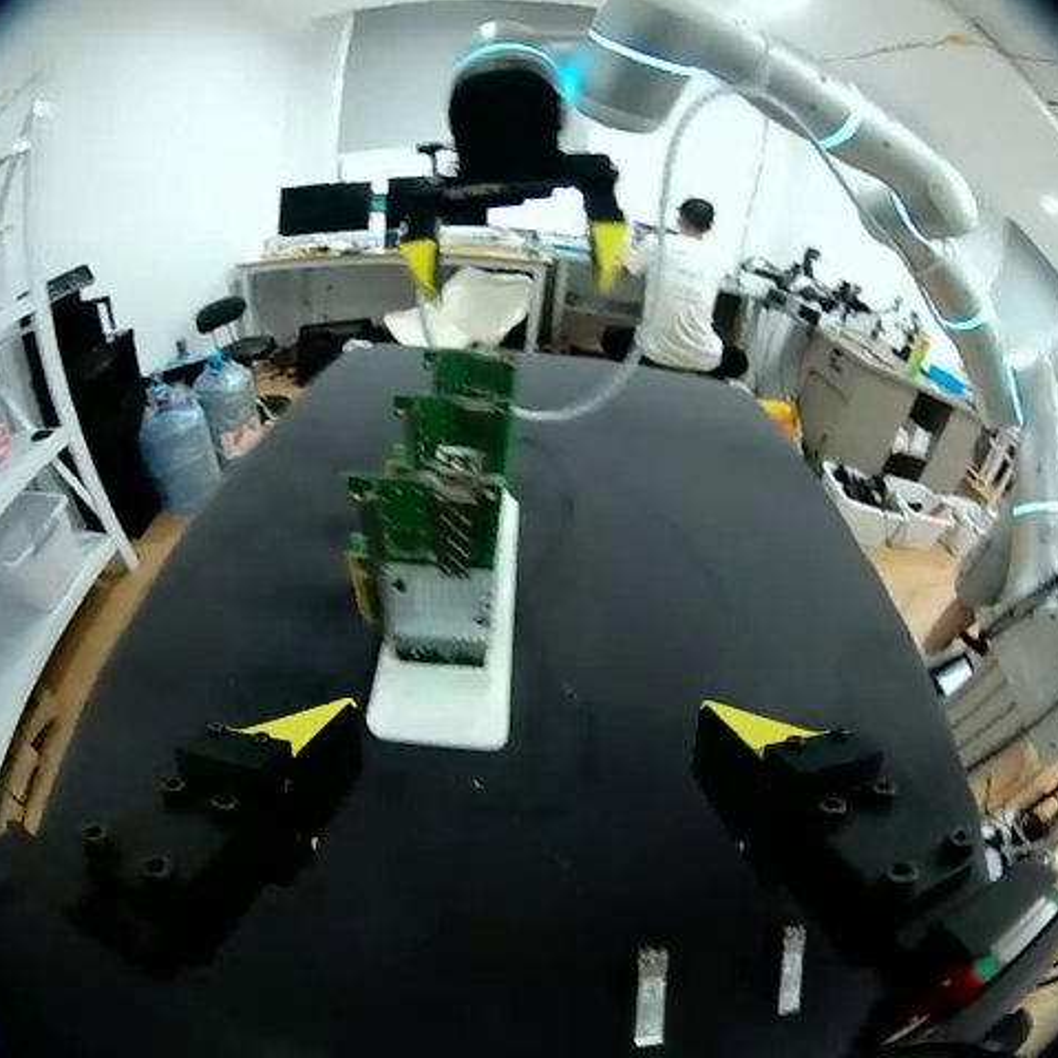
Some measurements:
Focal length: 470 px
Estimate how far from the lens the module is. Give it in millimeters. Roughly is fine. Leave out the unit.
183
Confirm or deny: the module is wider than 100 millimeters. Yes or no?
no
